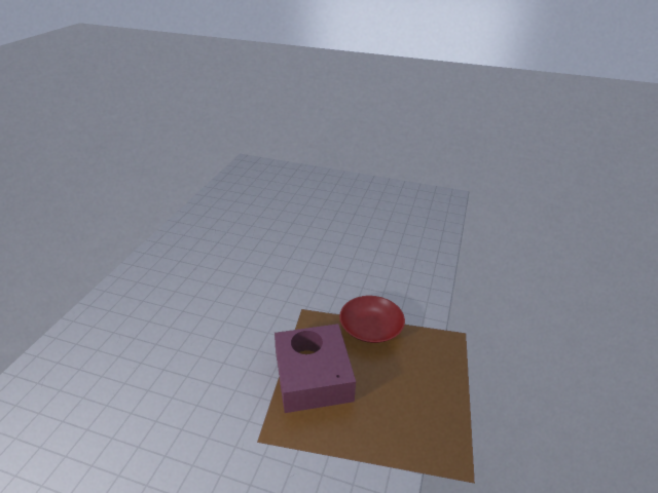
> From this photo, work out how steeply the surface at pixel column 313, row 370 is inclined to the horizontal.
0°
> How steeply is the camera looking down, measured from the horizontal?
36°
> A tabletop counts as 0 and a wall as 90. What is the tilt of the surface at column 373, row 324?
0°
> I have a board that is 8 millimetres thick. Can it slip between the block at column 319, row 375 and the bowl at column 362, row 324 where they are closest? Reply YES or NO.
YES
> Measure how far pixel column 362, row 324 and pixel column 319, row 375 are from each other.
185 millimetres
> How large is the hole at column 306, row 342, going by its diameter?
54 millimetres
